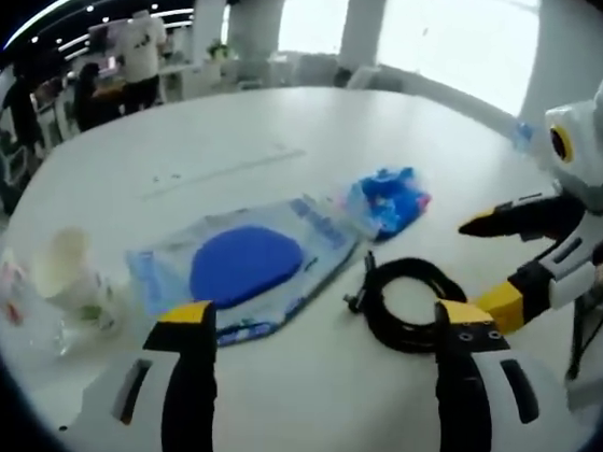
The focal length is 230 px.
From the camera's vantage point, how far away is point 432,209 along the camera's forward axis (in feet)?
0.998

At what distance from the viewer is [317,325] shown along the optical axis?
0.176 m

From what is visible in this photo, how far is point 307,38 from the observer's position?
266.8 cm

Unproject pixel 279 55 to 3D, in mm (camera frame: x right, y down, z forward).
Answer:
(-354, -2238, 2411)

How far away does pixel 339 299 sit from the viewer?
195mm

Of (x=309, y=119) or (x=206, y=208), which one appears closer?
(x=206, y=208)

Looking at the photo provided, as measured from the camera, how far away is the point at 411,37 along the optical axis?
155.9 cm

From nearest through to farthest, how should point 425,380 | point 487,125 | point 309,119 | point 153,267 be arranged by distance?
point 425,380
point 153,267
point 309,119
point 487,125

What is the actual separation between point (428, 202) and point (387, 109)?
664 millimetres

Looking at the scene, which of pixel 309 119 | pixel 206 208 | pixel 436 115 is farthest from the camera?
pixel 436 115

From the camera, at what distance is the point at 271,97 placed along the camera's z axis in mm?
728

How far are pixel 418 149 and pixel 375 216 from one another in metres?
0.345

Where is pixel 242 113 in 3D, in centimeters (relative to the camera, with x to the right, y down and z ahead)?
(-16.7, -30.2, 55.8)

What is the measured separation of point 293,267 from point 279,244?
0.093 feet

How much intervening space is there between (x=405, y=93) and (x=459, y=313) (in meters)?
2.541

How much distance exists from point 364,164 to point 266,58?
8.484 feet

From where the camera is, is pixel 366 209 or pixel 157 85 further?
pixel 157 85

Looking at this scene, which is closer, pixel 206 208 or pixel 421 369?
pixel 421 369

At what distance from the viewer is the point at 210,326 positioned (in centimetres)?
9.2

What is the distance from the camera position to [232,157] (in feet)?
1.197

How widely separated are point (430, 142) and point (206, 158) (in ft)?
1.878

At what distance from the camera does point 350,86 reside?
3.469 ft

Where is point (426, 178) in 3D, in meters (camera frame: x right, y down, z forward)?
(0.235, -0.088, 0.377)
